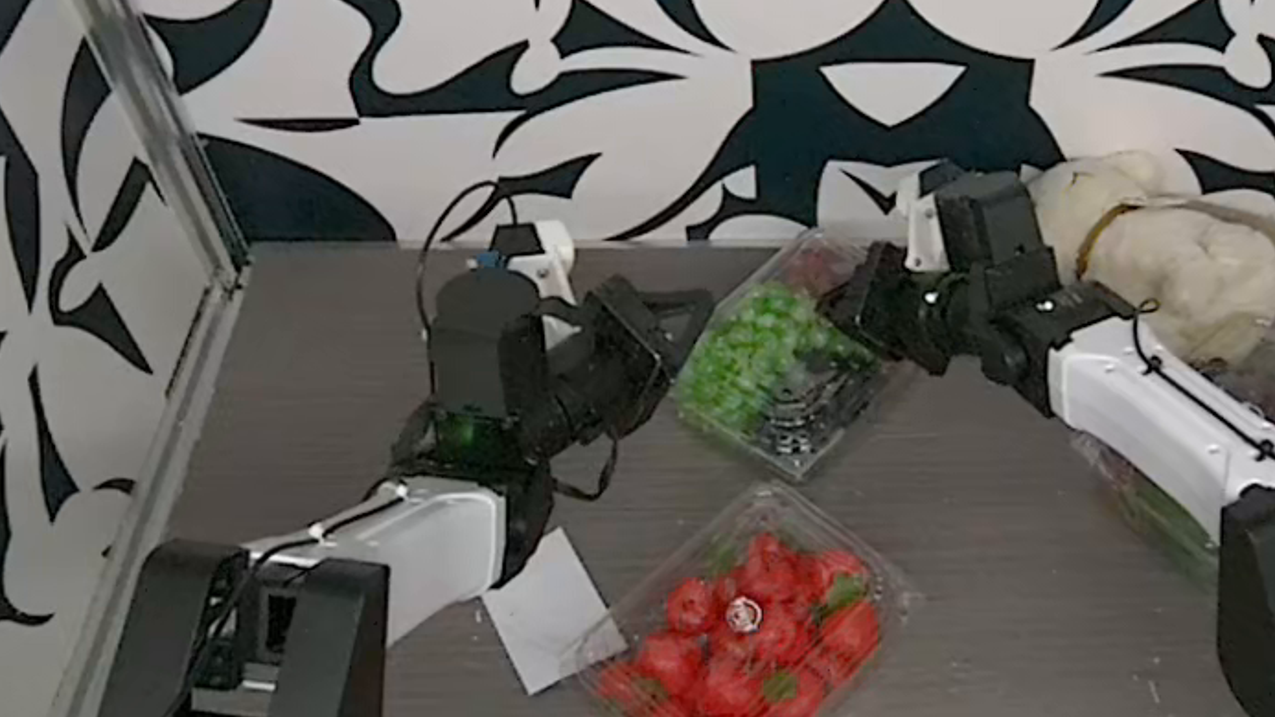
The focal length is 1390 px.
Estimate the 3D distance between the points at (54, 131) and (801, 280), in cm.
56.7
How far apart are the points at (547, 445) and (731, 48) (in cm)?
43.8
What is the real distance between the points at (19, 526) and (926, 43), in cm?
75.5
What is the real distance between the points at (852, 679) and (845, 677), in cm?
0.7
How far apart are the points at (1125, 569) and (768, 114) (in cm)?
47.1
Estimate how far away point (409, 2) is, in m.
1.080
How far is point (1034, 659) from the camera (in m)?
0.980
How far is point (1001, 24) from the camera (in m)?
1.106
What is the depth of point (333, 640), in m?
0.523
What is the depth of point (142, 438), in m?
1.160
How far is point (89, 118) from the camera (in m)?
1.075
